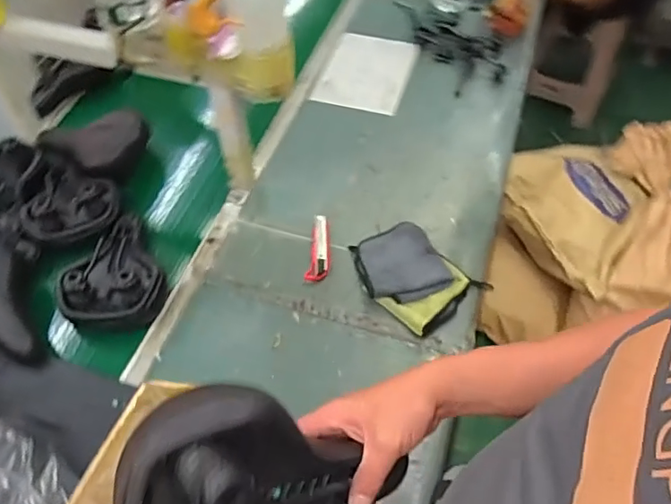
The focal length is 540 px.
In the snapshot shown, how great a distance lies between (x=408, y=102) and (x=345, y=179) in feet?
0.974

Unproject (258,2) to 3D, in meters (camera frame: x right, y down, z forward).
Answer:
(-0.115, -0.372, 0.807)

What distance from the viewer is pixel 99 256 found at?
1.019m

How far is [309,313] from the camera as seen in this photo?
974 millimetres

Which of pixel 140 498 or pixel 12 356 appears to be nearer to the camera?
pixel 140 498

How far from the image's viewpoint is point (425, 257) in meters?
1.000

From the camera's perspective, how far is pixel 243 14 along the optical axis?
84.0cm

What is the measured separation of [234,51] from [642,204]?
1233 millimetres

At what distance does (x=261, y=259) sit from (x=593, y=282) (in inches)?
39.56

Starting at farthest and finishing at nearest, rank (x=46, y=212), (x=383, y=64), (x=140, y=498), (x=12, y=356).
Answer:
(x=383, y=64) → (x=46, y=212) → (x=12, y=356) → (x=140, y=498)

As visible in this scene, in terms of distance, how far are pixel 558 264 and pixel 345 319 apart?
85.6 cm

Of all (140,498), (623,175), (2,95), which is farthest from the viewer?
(623,175)

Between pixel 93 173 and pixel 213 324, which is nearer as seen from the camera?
pixel 213 324

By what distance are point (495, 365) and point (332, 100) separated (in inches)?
38.66

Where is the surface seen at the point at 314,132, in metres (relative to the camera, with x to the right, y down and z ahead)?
(-0.046, -0.267, 1.213)

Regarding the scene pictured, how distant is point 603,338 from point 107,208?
923mm

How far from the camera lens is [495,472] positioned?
1.170 ft

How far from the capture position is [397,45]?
1443 mm

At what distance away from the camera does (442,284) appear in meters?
0.975

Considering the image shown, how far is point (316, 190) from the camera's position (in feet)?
3.729

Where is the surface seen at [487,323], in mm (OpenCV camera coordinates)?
(458, 215, 1650)

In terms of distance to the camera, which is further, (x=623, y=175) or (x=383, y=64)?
(x=623, y=175)

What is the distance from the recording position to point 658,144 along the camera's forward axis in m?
1.521
